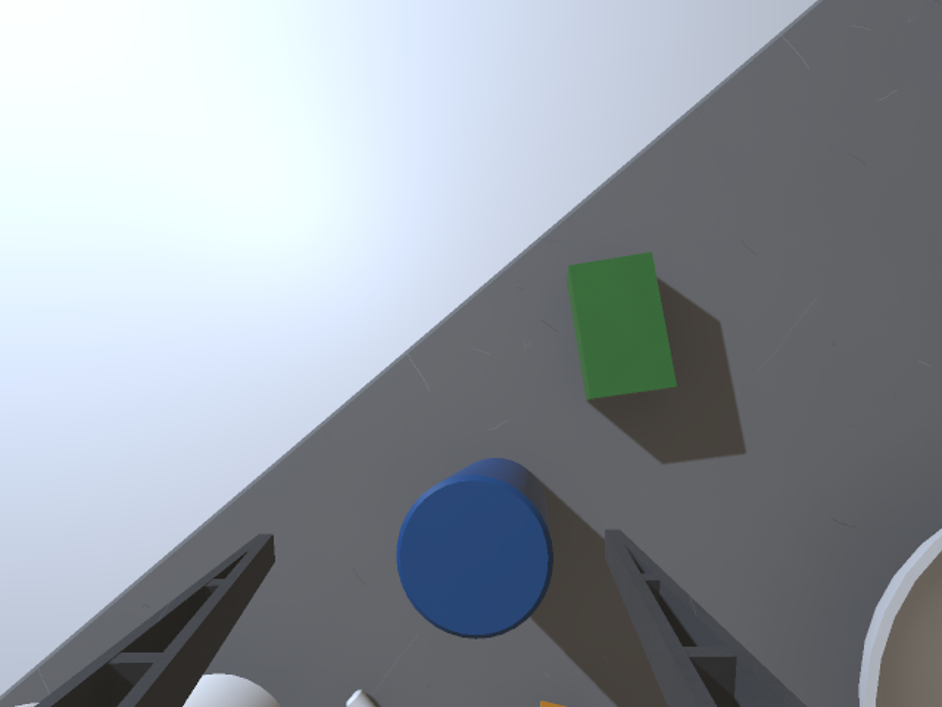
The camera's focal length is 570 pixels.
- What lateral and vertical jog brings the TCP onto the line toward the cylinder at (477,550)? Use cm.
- The in-plane displacement between the gripper axis and the cylinder at (477,550) amounts to 1.0 cm right and 0.1 cm down.
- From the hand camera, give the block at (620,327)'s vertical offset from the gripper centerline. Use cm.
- According to the wrist camera, the block at (620,327) sits relative to the claw's center line at 4.8 cm up.
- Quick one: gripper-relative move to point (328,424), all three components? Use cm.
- Reaching point (328,424) means the fingers travel 5.2 cm left, 0.5 cm up and 9.5 cm forward.
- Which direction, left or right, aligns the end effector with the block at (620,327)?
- In the photo, the block at (620,327) is found to the right of the gripper.
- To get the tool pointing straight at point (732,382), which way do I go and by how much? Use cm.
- Lining up the fingers on point (732,382) means moving them 10.9 cm right and 2.5 cm up.
